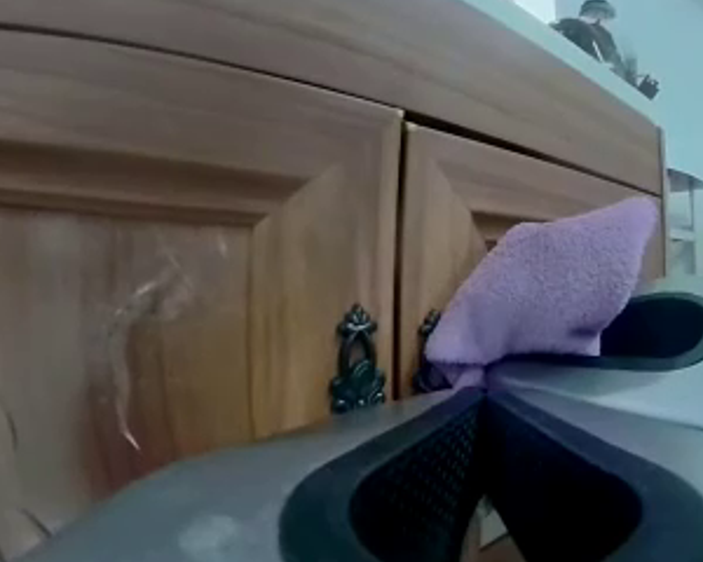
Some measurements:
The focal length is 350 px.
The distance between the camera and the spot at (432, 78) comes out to fourteen centimetres.
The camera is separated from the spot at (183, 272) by twelve centimetres.
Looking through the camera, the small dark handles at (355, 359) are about thirteen centimetres away.
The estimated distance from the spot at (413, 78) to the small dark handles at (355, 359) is twelve centimetres.
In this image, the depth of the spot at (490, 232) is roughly sixteen centimetres.
